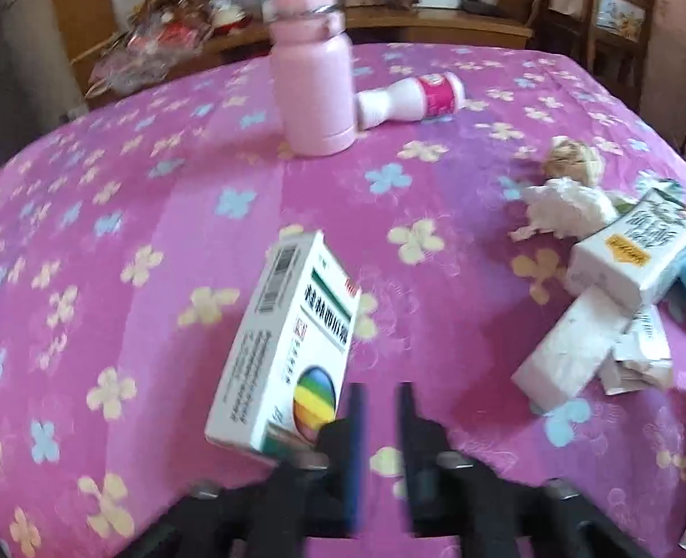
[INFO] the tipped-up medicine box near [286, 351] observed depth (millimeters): 138
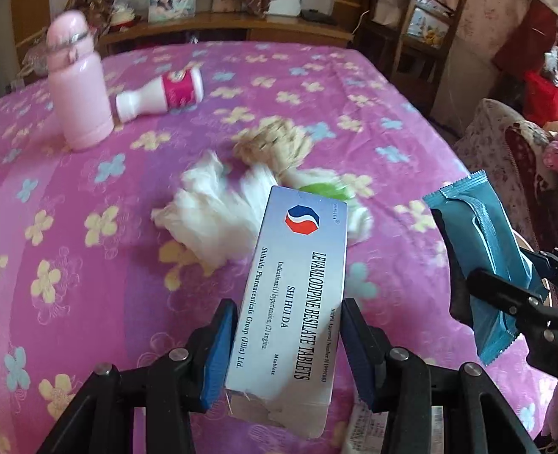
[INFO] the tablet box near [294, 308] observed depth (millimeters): 110
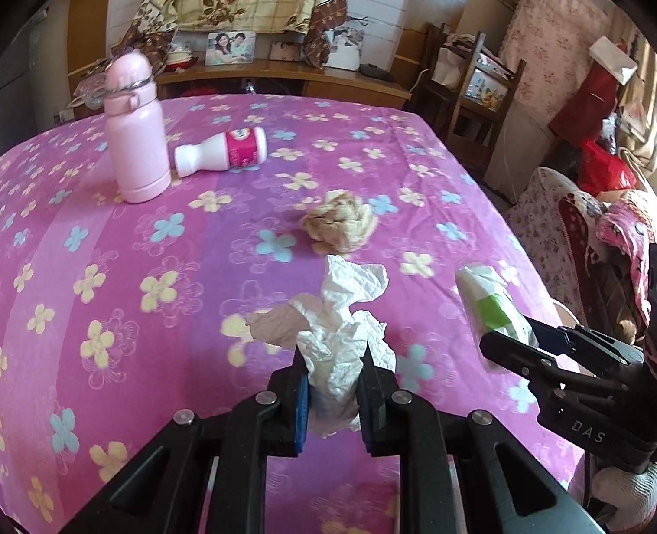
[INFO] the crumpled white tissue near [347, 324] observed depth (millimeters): 107
